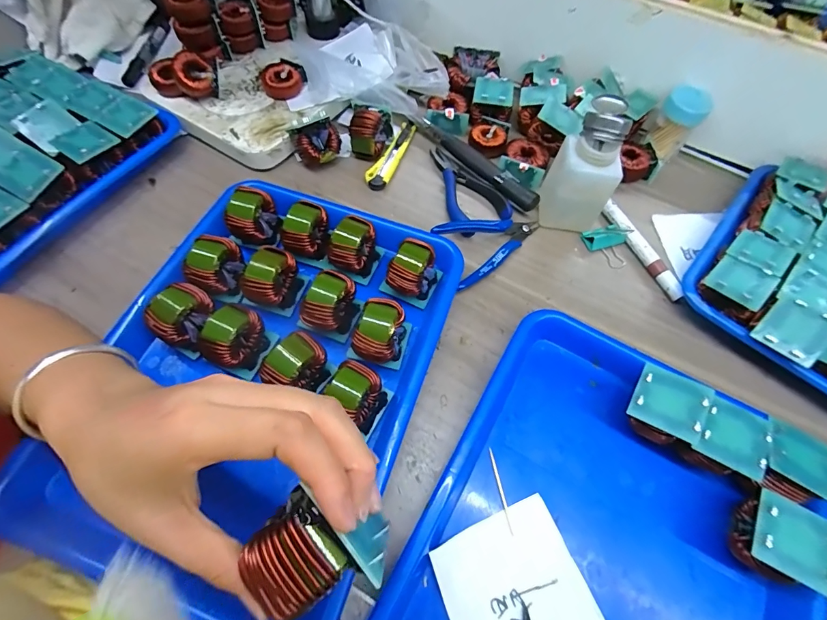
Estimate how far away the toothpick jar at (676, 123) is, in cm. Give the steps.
Opposite edges: (709, 93), (655, 155)
True size across the line of sight ≈ 9.4 cm
Apparent size = √((709 - 655)² + (155 - 93)²) = 82 px
Focal length ≈ 390 px
Distance from the camera = focal length · true size / apparent size = 390 · 9.4 / 82 = 44.7 cm
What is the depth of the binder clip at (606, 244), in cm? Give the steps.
Opposite edges: (580, 236), (627, 236)
True size across the line of sight ≈ 4.9 cm
Apparent size = 627 - 580 = 47 px
Distance from the camera = focal length · true size / apparent size = 390 · 4.9 / 47 = 40.7 cm
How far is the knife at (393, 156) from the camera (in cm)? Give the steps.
Opposite edges: (416, 127), (369, 187)
True size across the line of sight ≈ 8.9 cm
Apparent size = √((416 - 369)² + (187 - 127)²) = 76 px
Distance from the camera = focal length · true size / apparent size = 390 · 8.9 / 76 = 45.7 cm
